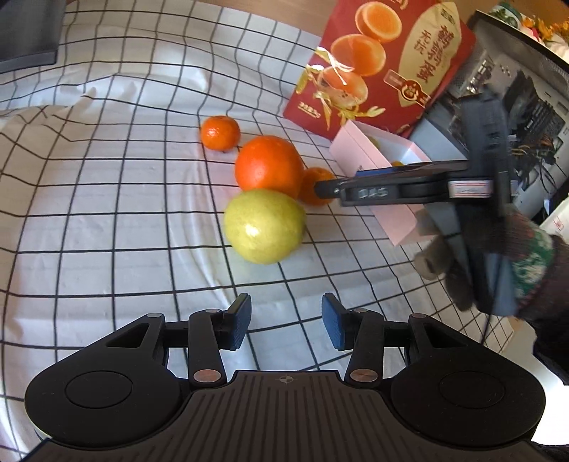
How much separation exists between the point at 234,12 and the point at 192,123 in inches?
8.00

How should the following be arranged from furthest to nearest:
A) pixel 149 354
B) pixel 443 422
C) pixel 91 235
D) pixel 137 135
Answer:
pixel 137 135 > pixel 91 235 > pixel 149 354 > pixel 443 422

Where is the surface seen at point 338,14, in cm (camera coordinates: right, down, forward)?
(8.2, -33.6, 29.7)

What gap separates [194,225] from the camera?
0.226 metres

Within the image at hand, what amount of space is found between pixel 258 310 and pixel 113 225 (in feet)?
0.460

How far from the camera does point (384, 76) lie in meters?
0.359

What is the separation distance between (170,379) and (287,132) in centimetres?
40.9

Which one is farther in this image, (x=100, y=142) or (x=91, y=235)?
(x=100, y=142)

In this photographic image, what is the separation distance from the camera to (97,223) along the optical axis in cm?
18.4

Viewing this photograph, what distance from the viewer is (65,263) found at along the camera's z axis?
0.151 meters

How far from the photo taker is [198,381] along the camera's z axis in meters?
0.058

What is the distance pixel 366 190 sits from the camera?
0.191 meters

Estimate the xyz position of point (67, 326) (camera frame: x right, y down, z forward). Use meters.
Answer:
(-0.147, 0.062, 0.127)

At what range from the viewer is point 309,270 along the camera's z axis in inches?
9.72

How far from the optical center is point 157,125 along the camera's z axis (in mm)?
295

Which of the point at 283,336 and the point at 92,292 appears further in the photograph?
the point at 283,336

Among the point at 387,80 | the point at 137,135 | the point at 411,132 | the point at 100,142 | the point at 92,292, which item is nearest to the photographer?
the point at 92,292

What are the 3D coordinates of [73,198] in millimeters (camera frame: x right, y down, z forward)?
(-193, -33, 185)

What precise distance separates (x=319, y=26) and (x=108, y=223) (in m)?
0.447

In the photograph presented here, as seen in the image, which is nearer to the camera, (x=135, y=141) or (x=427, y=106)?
(x=135, y=141)

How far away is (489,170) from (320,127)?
35.8cm

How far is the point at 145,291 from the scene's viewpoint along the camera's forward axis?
171 millimetres

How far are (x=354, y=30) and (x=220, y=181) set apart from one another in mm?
311
